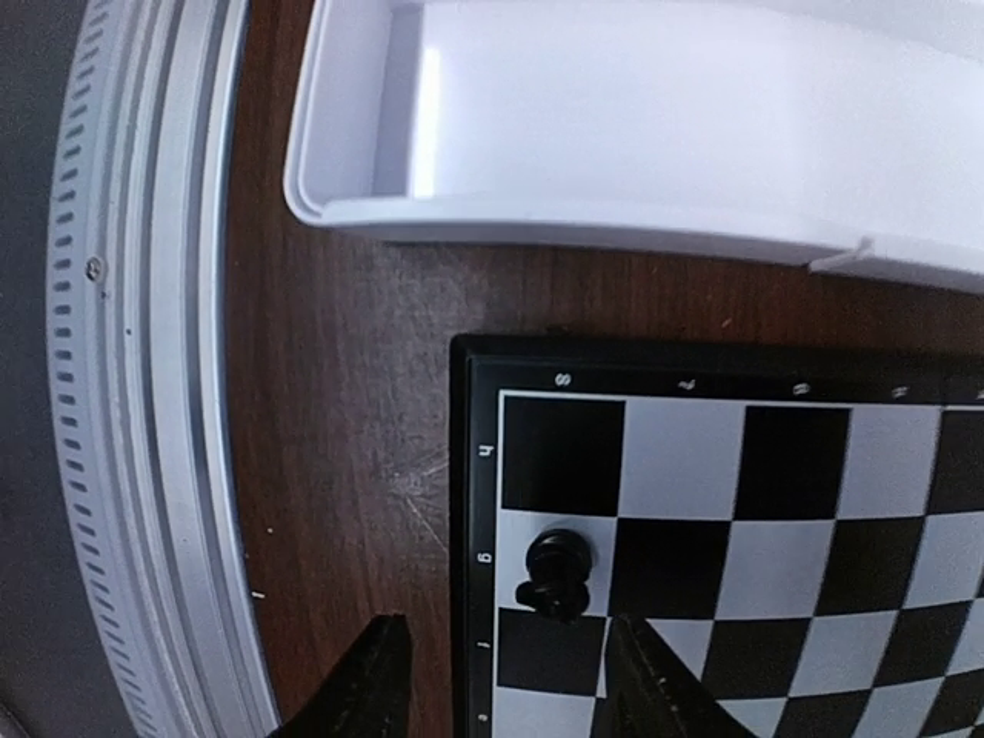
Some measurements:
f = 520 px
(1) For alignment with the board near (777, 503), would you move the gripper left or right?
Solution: Right
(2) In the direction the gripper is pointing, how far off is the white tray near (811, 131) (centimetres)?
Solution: 7.8 centimetres
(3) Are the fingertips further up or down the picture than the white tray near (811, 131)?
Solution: Down
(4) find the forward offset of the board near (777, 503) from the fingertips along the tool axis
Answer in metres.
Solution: 0.036 metres
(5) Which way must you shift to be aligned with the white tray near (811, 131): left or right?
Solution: Right
